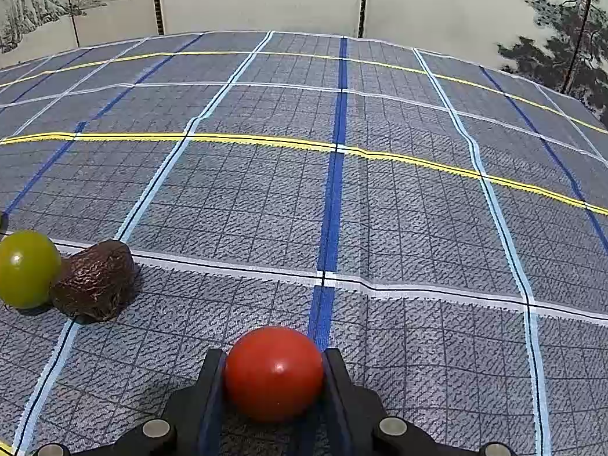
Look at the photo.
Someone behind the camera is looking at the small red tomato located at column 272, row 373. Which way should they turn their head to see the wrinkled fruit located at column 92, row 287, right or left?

left

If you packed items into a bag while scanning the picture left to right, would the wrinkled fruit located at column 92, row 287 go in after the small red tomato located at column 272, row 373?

no

